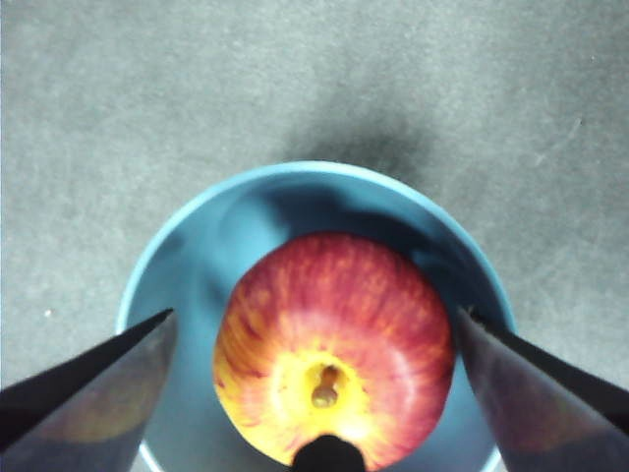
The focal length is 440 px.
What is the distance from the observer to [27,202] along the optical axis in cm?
20.3

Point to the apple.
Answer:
(333, 348)

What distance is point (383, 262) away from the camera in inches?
5.02

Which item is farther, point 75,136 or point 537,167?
point 75,136

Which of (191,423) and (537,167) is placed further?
(537,167)

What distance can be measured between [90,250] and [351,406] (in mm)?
144

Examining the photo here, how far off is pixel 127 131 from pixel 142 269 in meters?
0.095

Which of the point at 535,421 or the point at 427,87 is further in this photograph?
the point at 427,87

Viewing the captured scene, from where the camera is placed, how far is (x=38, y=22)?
196 millimetres

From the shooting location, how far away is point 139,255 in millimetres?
199

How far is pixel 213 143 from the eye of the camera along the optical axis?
19.1 centimetres

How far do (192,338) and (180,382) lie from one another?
0.015 metres

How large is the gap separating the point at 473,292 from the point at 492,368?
0.031 m

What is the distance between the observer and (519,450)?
4.08 inches

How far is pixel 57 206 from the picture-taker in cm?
20.2

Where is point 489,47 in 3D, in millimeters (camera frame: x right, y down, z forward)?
(66, -74, 176)

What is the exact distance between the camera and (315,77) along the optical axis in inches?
7.24

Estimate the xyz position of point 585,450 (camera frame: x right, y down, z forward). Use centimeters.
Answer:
(4.9, 4.0, 8.2)
